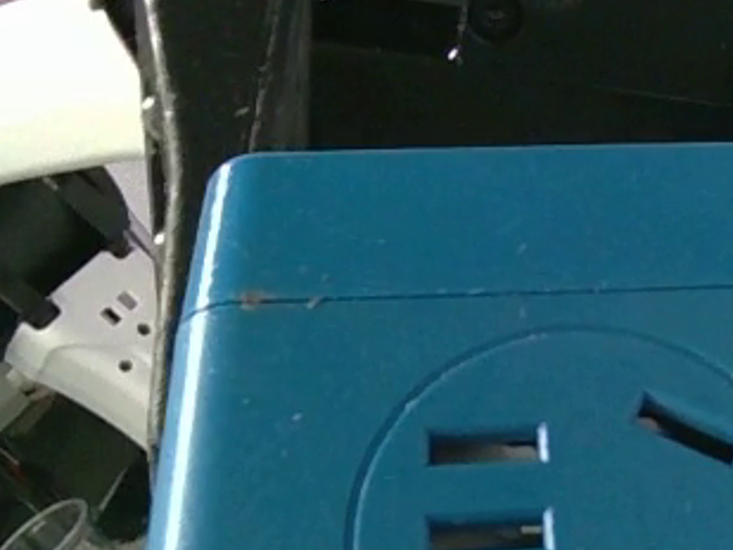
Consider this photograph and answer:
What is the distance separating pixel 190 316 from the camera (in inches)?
3.08

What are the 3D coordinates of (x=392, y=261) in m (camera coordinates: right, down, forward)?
(0.002, -0.001, 0.077)

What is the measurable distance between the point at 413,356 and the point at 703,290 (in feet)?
0.072

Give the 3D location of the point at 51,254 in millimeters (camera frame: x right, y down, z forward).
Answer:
(-129, -8, 470)

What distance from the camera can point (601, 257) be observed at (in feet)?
0.246

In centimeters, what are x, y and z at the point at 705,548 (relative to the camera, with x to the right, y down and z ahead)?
(2.1, 1.7, 6.1)

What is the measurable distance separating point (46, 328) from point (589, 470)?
16.67 inches

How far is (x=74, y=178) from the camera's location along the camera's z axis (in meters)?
0.478

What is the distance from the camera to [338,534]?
0.065m

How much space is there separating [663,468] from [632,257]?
0.017 metres

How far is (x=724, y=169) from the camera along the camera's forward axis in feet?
0.259

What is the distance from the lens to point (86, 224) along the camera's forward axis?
1.570 ft

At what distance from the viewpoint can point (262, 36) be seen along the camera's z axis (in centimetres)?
12.1

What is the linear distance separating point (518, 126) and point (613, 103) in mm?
15

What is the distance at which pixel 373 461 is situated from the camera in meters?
0.068

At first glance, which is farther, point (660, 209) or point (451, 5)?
point (451, 5)

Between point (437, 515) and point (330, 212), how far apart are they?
0.026m

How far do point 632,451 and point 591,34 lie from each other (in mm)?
89

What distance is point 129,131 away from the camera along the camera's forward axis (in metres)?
0.353
